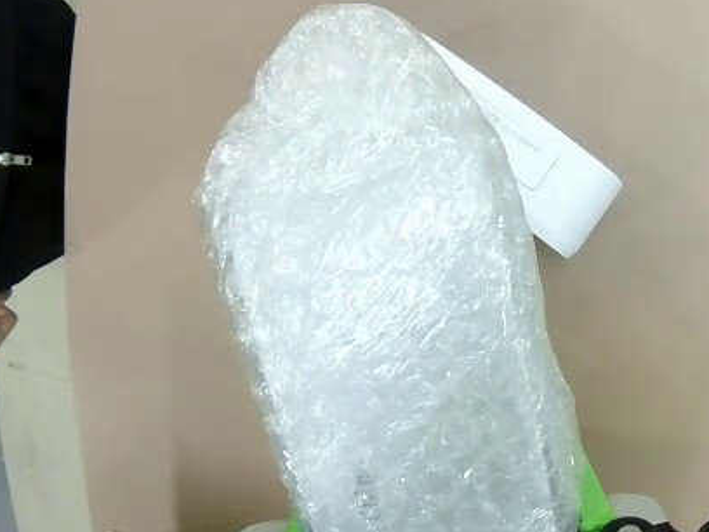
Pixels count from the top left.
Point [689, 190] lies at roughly 33.0 cm from the camera.
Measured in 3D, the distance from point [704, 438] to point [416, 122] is 35.5 cm.
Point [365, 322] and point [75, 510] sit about 187.8 cm from each other.
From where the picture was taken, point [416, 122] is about 9.5 cm away.
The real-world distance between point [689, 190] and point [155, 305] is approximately 35.6 cm.
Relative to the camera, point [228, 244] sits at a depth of 10.0 cm.
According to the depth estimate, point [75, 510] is 163.0 cm from the camera.
